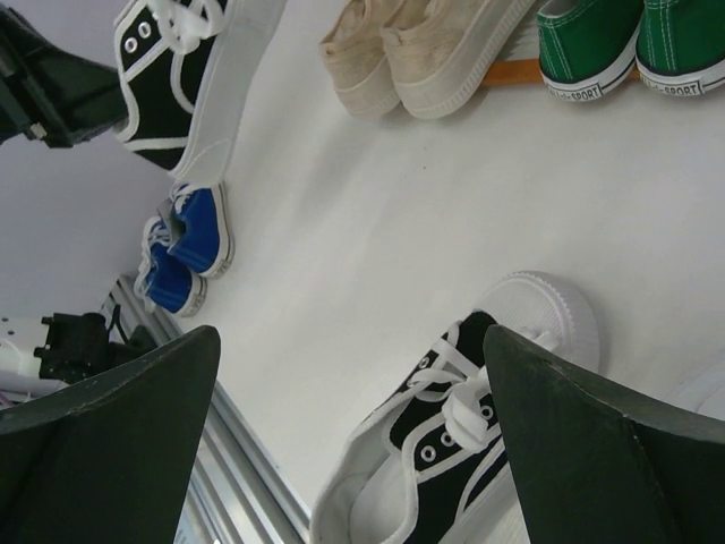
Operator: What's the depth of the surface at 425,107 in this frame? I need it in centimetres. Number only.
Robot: 41.5
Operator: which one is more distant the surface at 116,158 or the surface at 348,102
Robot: surface at 116,158
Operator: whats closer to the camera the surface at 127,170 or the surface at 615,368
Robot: surface at 615,368
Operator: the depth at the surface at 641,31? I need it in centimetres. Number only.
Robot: 27.3
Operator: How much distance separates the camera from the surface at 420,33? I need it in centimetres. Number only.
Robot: 36.7
